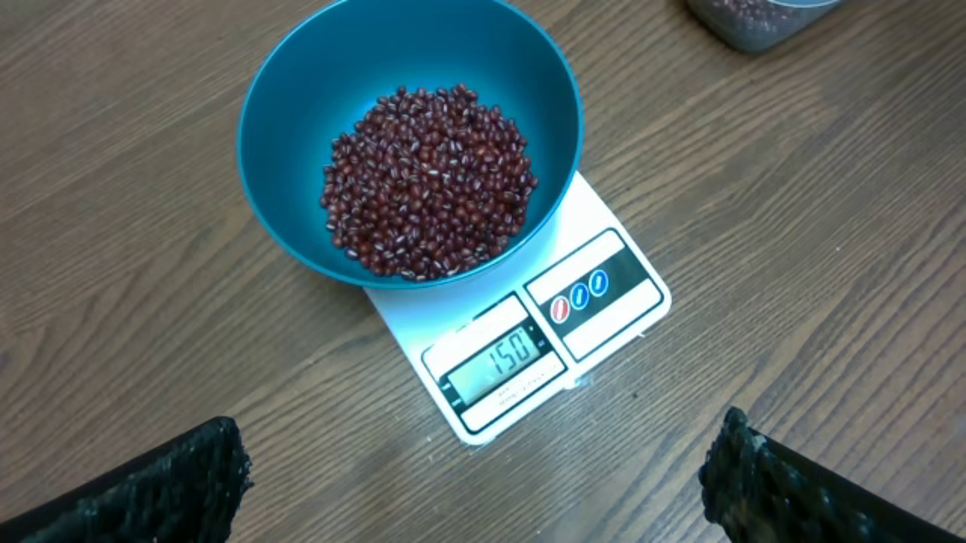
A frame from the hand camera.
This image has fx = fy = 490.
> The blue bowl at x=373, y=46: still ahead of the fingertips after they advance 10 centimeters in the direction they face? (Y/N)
Y.
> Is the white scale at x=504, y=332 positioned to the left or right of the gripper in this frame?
Right.
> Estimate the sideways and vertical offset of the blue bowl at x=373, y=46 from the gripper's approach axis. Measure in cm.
6.5 centimeters to the left, 6.6 centimeters up.
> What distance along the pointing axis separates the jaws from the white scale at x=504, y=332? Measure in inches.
6.9 inches.
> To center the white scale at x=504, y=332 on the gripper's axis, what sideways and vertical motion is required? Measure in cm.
1.2 centimeters to the right, 8.7 centimeters down.
